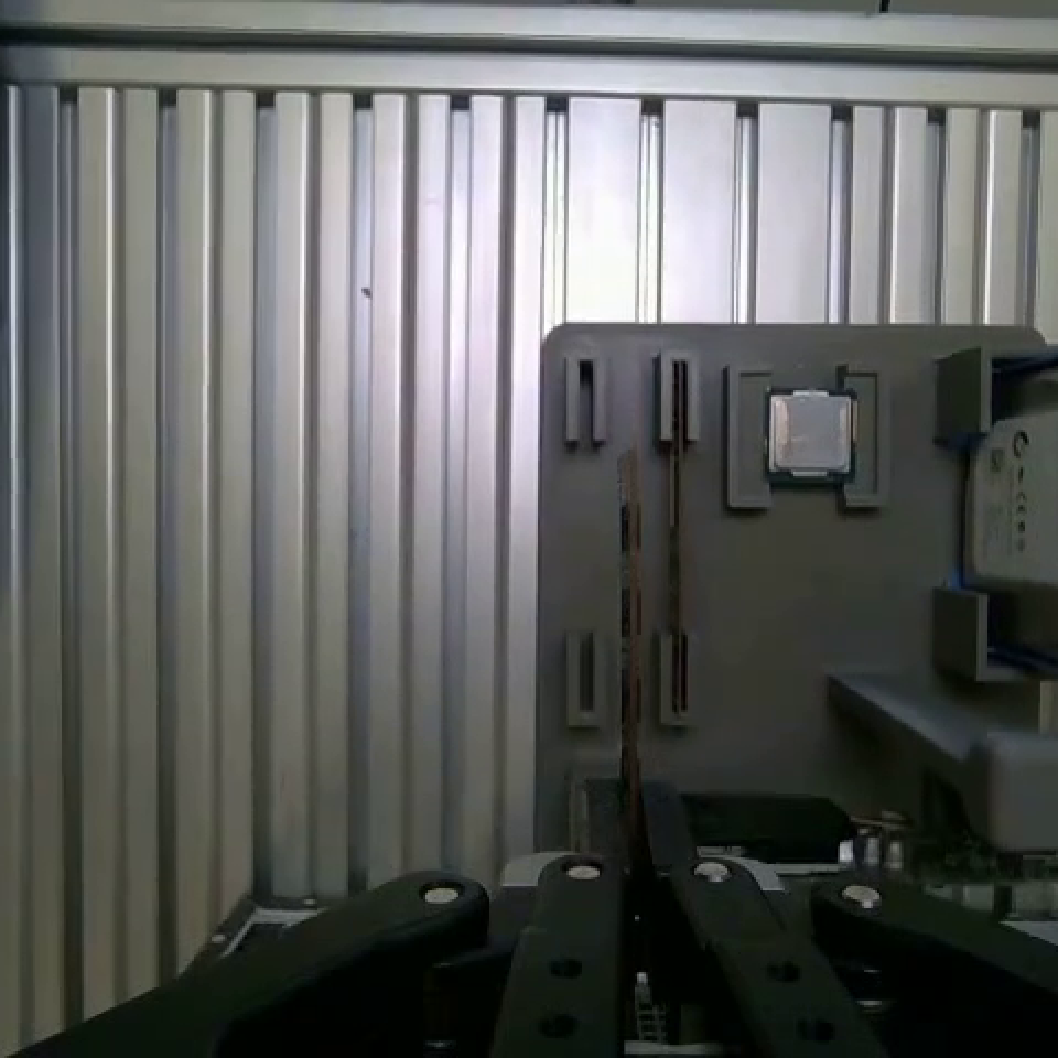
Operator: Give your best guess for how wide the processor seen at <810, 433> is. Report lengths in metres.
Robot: 0.033
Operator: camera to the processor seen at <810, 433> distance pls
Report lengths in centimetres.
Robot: 34.2
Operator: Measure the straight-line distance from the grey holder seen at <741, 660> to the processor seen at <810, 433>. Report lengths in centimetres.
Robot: 9.5
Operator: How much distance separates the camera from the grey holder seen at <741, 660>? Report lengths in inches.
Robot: 14.0
